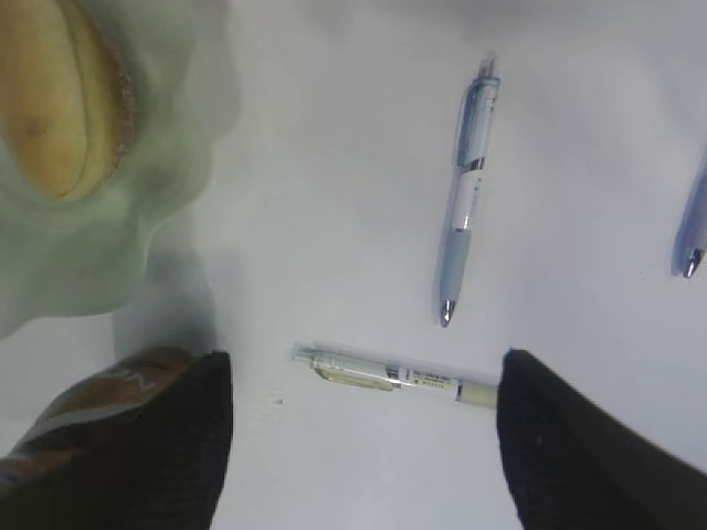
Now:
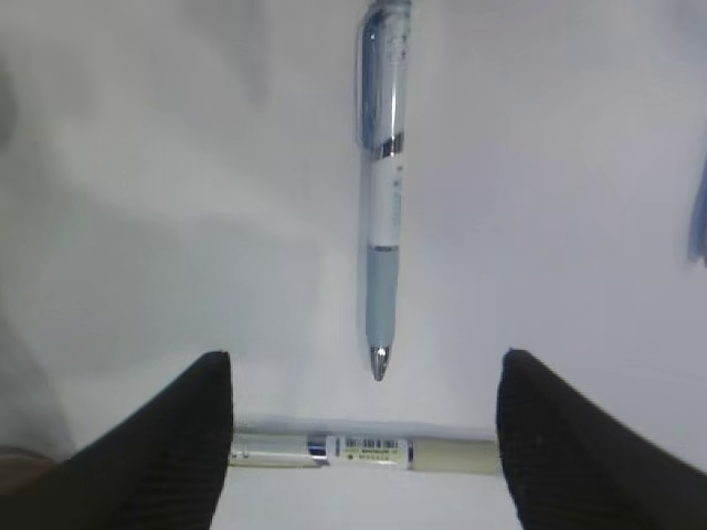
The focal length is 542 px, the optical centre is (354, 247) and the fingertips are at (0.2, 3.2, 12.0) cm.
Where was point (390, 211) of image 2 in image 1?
[469, 206]
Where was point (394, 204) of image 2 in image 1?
[473, 202]
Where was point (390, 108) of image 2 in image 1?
[479, 141]
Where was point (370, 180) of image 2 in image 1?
[458, 185]
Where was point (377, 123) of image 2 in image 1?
[468, 150]
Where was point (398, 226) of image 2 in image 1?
[473, 217]
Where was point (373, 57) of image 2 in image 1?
[472, 110]
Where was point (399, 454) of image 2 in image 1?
[451, 385]
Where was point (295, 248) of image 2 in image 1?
[398, 226]
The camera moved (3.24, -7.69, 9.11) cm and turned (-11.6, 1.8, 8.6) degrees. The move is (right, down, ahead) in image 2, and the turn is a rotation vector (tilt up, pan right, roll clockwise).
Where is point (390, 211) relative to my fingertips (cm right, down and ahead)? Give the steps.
Same point in image 1: (469, 206)
Lens distortion: small
Without the rotation = (469, 206) rotated by (11.6, -1.8, -8.6) degrees = (439, 77)
Parallax in y = 77 − 211 = -134 px
Pixels from centre = 77 − 247 = -170 px
Depth = (focal length × move down − pixels from centre × move ahead) ÷ parallax = (542 × (-7.69) − (-170) × 9.11) ÷ (-134) = (-4167.98 − (-1548.7)) ÷ (-134) = -2619.28 ÷ (-134) = 19.5 cm
Right of the camera = (x − centre x) × depth ÷ focal length = (390 − 354) × 19.5 ÷ 542 = 1.3 cm
Down from the camera = (y − centre y) × depth ÷ focal length = (211 − 247) × 19.5 ÷ 542 = -1.3 cm
From the fingertips = (right, down, depth) − fingertips = (1.3, -1.3, 19.5) − (0.2, 3.2, 12.0) = (1.1, -4.5, 7.5) cm
Between the fingers? no
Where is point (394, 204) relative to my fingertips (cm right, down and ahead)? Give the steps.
Same point in image 1: (473, 202)
Lens distortion: small
Without the rotation = (473, 202) rotated by (11.6, -1.8, -8.6) degrees = (443, 72)
Parallax in y = 72 − 204 = -132 px
Pixels from centre = 72 − 247 = -175 px
Depth = (focal length × move down − pixels from centre × move ahead) ÷ parallax = (542 × (-7.69) − (-175) × 9.11) ÷ (-132) = (-4167.98 − (-1594.25)) ÷ (-132) = -2573.73 ÷ (-132) = 19.5 cm
Right of the camera = (x − centre x) × depth ÷ focal length = (394 − 354) × 19.5 ÷ 542 = 1.4 cm
Down from the camera = (y − centre y) × depth ÷ focal length = (204 − 247) × 19.5 ÷ 542 = -1.5 cm
From the fingertips = (right, down, depth) − fingertips = (1.4, -1.5, 19.5) − (0.2, 3.2, 12.0) = (1.2, -4.7, 7.5) cm
Between the fingers? no
